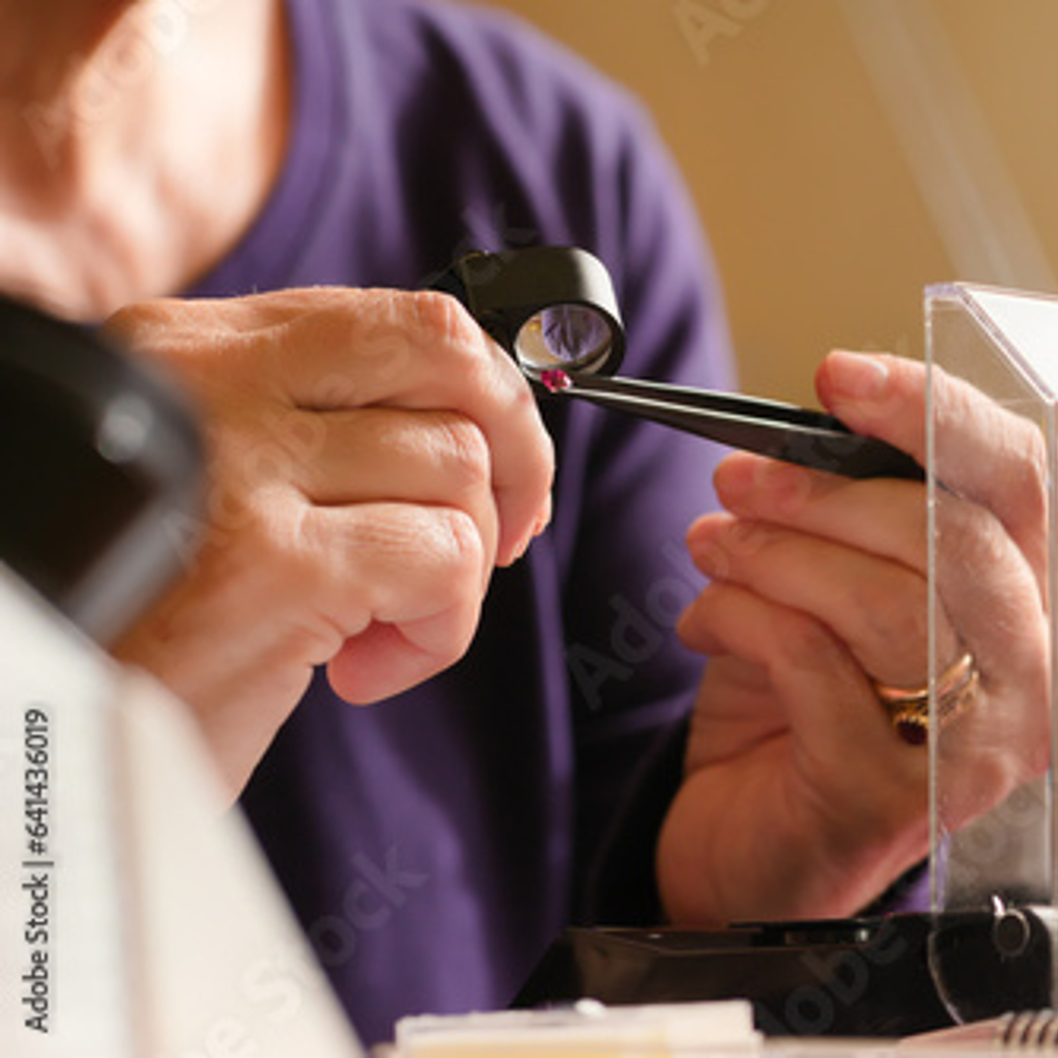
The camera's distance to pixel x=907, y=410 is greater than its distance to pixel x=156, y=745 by 17.5 centimeters.
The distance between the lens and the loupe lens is 57.7 centimeters.
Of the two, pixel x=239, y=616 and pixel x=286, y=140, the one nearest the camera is pixel x=239, y=616.
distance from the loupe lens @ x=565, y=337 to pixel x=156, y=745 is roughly 16.3 centimeters
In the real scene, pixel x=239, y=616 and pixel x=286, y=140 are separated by 30.4 centimeters, point to point.
